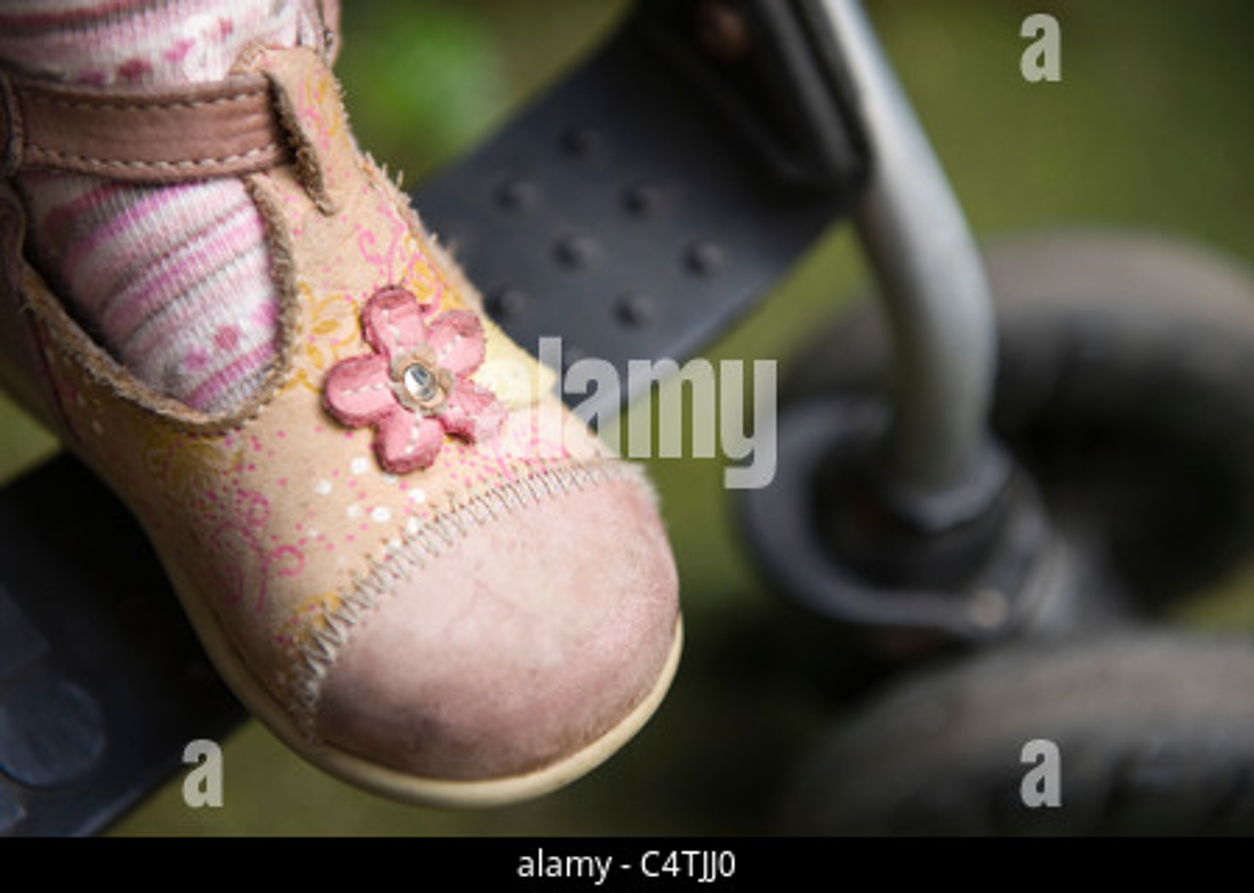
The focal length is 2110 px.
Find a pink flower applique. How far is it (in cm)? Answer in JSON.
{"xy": [414, 380], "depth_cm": 31.1}
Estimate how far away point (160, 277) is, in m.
0.31
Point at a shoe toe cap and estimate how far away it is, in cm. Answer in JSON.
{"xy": [512, 643], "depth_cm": 30.4}
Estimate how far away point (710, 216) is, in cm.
40.1
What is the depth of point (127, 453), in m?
0.33
